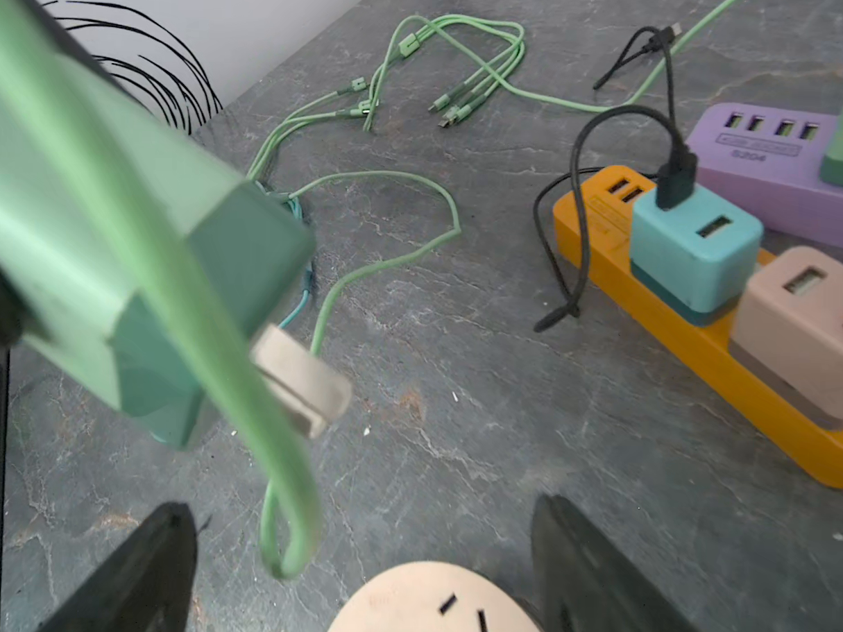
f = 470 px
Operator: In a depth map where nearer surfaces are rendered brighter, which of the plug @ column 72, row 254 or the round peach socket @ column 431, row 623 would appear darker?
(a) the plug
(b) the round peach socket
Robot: b
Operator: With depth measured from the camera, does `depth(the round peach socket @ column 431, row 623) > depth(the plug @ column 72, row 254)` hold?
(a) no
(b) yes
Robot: b
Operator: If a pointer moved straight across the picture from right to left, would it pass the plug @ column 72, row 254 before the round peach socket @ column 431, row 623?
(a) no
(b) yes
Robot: a
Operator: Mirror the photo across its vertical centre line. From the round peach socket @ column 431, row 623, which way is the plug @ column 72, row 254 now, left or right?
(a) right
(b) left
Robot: a
